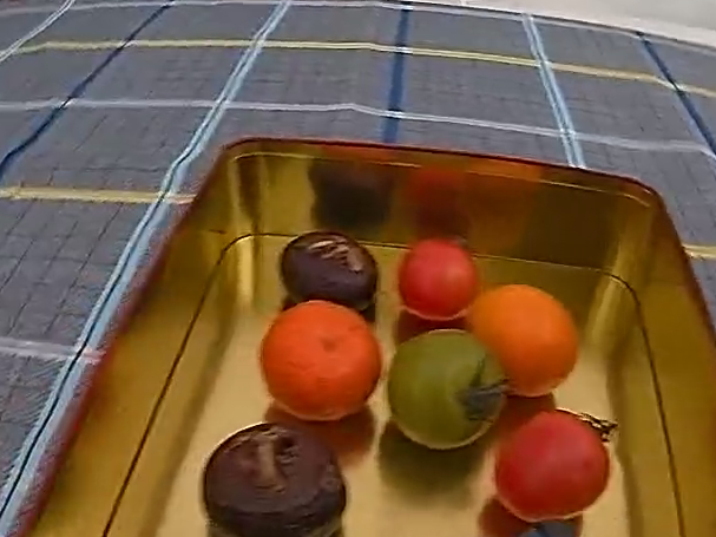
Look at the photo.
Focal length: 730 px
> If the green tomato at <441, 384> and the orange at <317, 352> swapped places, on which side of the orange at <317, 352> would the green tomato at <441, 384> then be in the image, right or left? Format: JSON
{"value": "left"}
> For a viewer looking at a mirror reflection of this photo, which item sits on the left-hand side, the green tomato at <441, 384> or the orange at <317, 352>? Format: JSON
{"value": "the green tomato"}
